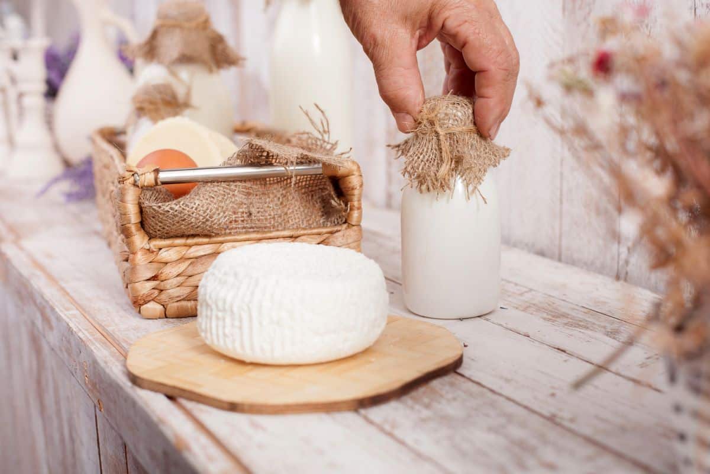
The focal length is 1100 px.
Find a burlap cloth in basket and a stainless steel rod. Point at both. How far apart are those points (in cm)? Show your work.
Burlap cloth in basket: at (252, 196), depth: about 85.6 cm
Stainless steel rod: at (234, 173), depth: about 83.6 cm
Gap in the image plane: about 2.1 cm
Depth gap = 85.6 - 83.6 = 2.0 cm
Distance = sqrt(gap in the image plane^2 + depth gap^2) = sqrt(2.1^2 + 2.0^2) = 2.9 cm
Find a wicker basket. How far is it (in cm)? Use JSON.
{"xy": [189, 256], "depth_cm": 83.9}
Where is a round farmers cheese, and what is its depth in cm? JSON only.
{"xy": [291, 303], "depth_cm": 70.4}
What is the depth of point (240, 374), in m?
0.720
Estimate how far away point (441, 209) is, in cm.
81.6
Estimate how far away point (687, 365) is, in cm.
57.8
